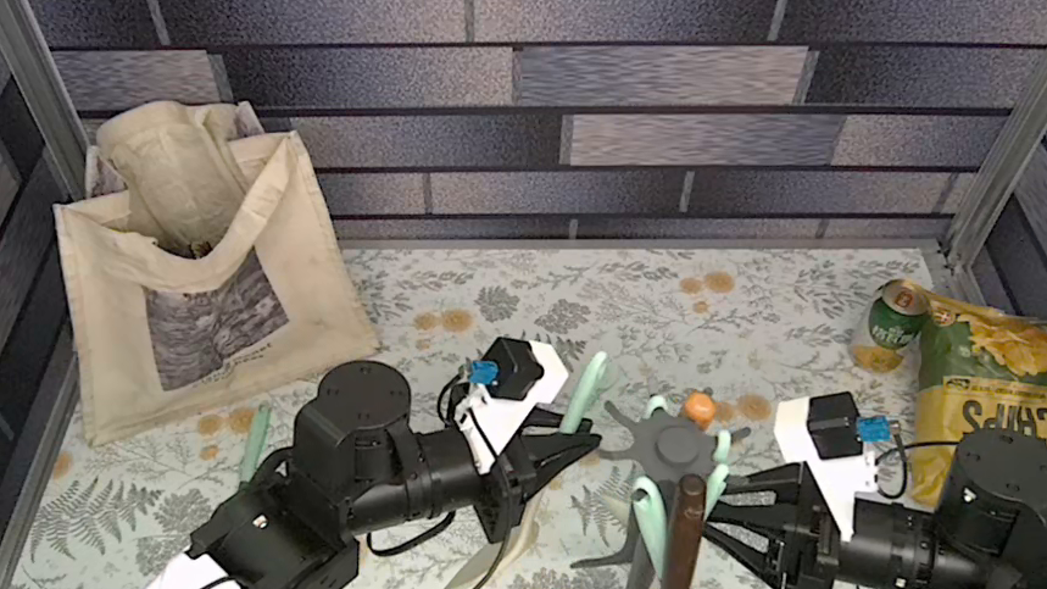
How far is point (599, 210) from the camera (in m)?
1.236
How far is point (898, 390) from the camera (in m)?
1.085
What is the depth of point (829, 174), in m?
1.197
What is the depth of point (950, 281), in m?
1.230
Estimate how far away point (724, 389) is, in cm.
108.7
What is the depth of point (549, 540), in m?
0.958
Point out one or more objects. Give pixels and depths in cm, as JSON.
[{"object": "green drink can", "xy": [901, 306], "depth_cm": 102.2}]
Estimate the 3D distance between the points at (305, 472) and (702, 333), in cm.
71.4
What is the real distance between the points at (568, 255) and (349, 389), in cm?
73.6
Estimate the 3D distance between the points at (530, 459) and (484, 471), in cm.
3.3
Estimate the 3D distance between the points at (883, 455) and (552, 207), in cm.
74.2
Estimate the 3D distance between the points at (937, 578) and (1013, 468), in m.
0.091
